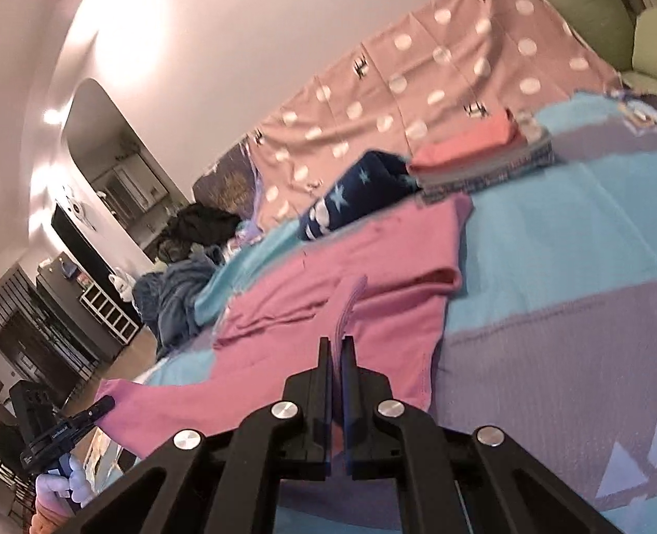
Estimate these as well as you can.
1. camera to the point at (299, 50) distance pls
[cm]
121.7 centimeters.
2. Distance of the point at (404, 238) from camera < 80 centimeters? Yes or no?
Yes.
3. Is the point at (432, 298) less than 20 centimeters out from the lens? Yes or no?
No.
